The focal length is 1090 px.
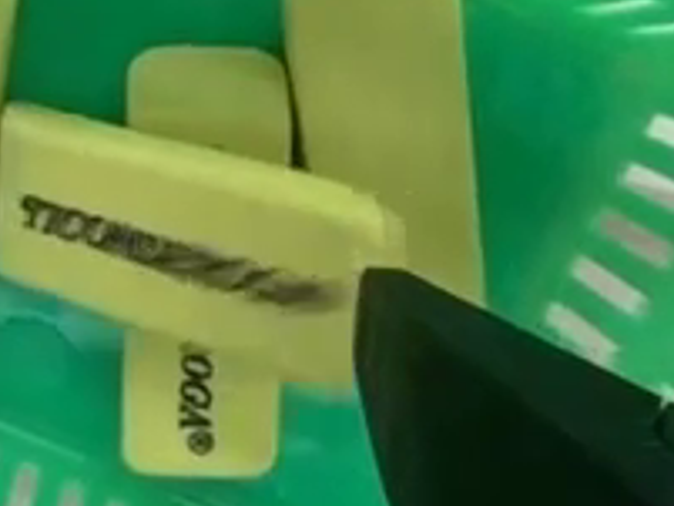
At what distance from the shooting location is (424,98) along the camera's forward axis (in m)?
0.155

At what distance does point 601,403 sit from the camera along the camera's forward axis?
8.2cm

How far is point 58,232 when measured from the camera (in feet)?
0.474

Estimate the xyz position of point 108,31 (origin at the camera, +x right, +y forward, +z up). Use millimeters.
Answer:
(-33, 154, 32)

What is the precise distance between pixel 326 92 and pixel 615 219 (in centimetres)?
4.6

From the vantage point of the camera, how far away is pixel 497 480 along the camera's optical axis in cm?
8.6

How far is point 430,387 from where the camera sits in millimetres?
94

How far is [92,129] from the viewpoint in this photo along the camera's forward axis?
0.468 feet

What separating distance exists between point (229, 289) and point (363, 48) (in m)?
0.038

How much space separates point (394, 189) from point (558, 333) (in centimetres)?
3.6

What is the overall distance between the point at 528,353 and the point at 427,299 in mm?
13

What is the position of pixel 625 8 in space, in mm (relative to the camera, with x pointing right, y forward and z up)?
(36, 150, 32)

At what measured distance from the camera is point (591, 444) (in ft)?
0.249

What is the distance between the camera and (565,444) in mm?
77

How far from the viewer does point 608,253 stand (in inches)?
6.70

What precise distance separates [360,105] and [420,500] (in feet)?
0.228

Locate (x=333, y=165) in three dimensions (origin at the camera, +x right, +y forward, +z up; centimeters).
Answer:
(-0.1, 15.6, 1.2)

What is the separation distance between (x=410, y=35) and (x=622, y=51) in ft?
0.107
